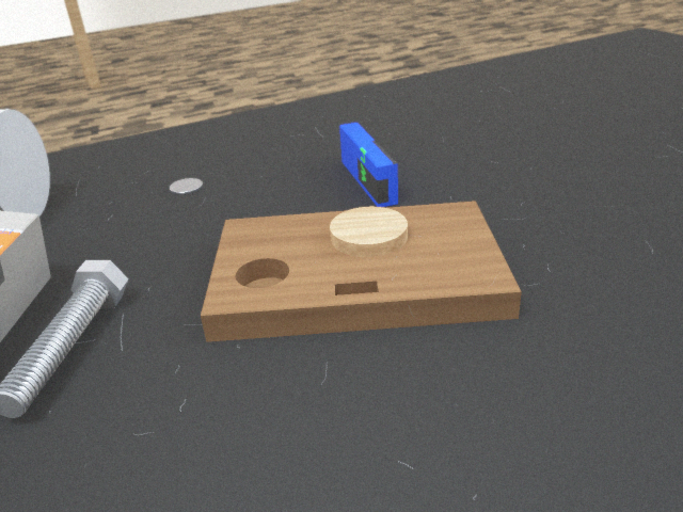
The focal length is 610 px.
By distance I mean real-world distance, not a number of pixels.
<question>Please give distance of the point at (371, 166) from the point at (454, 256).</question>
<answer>8 cm.</answer>
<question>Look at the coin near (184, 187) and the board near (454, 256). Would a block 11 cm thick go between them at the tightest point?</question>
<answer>No.</answer>
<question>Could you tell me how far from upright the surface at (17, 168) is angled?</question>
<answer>0 degrees.</answer>
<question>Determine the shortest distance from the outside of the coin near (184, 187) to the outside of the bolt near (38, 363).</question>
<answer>10 cm.</answer>
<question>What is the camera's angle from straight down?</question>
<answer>58 degrees.</answer>
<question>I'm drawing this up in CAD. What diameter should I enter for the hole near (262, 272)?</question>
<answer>2 cm.</answer>
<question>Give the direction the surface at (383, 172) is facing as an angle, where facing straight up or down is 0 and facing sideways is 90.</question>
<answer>89 degrees.</answer>
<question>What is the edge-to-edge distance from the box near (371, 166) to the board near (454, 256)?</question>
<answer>2 cm.</answer>
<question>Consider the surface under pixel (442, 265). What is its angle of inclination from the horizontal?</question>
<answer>0 degrees.</answer>
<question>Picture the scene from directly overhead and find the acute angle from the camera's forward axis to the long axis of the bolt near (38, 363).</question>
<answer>8 degrees.</answer>
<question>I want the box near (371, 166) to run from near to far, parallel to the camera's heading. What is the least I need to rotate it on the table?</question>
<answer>14 degrees.</answer>
